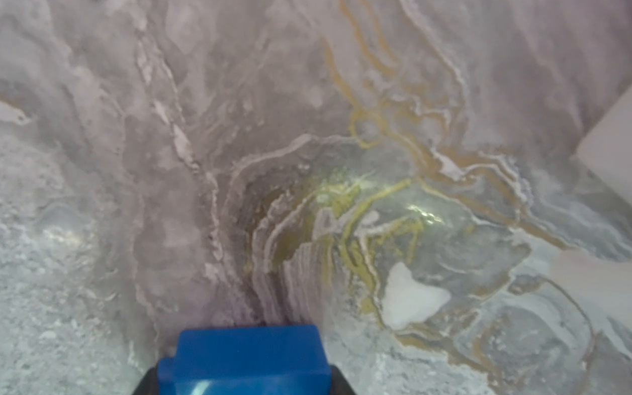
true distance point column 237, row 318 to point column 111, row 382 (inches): 1.7
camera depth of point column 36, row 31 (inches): 2.3
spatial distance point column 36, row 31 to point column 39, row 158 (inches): 1.0
